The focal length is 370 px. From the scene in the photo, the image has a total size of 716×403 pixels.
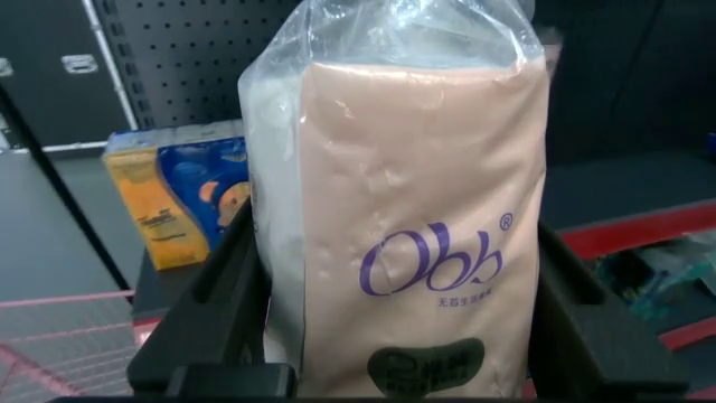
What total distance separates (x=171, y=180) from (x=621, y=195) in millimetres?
592

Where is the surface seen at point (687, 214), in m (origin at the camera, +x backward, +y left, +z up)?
(-0.497, -0.446, -0.011)

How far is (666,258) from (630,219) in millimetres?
382

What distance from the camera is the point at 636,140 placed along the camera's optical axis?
2.309 feet

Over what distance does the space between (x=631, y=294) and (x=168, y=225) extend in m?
0.901

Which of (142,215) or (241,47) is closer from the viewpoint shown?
(142,215)

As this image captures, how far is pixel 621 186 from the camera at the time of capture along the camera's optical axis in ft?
1.842

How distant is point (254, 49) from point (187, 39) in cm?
8.8

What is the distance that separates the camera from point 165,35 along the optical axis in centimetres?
48.5

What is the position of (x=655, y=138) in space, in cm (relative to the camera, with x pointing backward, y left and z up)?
(-71.9, -58.2, 13.3)

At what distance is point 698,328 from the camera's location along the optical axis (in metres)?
0.844

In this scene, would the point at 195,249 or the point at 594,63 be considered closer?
the point at 195,249

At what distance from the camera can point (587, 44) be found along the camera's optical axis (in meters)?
0.679

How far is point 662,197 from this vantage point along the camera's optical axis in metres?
0.537

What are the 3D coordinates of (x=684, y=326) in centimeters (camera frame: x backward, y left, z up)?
(-82.7, -73.4, -27.0)

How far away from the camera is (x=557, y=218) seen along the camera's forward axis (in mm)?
484

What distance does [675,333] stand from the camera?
83.0cm

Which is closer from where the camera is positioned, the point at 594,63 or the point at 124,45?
the point at 124,45

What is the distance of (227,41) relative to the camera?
1.676 ft

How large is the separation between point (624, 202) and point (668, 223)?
0.056 m

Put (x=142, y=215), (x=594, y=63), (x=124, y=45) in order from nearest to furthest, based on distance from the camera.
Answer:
1. (x=142, y=215)
2. (x=124, y=45)
3. (x=594, y=63)

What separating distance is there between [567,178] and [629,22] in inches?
13.99

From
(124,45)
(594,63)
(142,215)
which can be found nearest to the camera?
(142,215)
